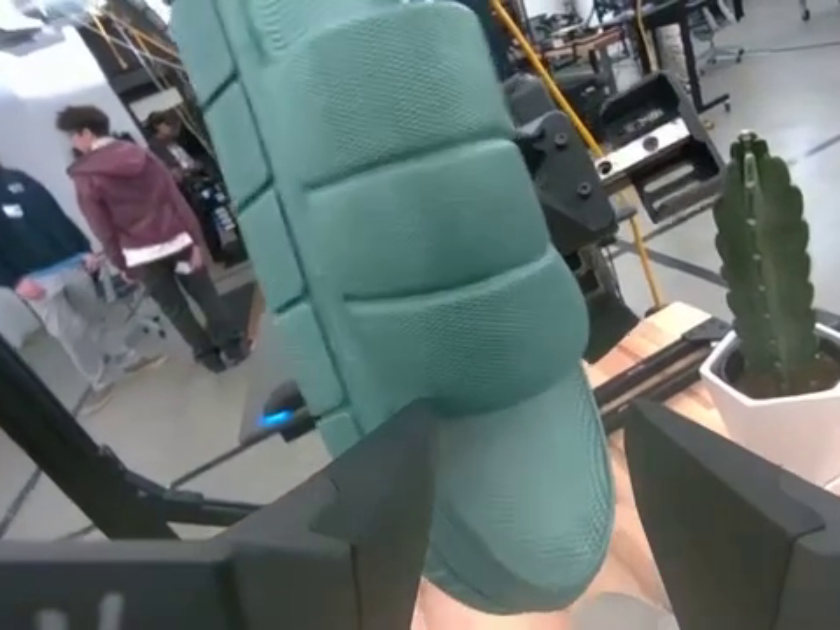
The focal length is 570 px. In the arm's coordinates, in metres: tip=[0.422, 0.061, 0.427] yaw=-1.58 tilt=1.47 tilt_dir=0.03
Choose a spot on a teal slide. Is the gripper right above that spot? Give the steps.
Teal slide: pixel (426, 300)
Spot straight below the gripper: (603, 547)
Gap right in the picture ≈ -0.013 m
Gap up in the picture ≈ 0.010 m
Picture right, in the arm's axes = (cos(yaw), sin(yaw)) = (cos(-1.58), sin(-1.58)) = (-0.009, -1.000)
Picture up, in the arm's axes = (-sin(yaw), cos(yaw)) = (1.000, -0.009)
Move = gap right * picture right + gap up * picture up = -0.013 * (-0.009, -1.000) + 0.010 * (1.000, -0.009) = (0.010, 0.013) m
Goal = tip + move = (0.422, 0.061) + (0.010, 0.013) = (0.432, 0.074) m
Length of the move = sqrt(0.010^2 + 0.013^2) = 0.016 m
Lined up (within 0.02 m)? 0.016 < 0.02, so yes
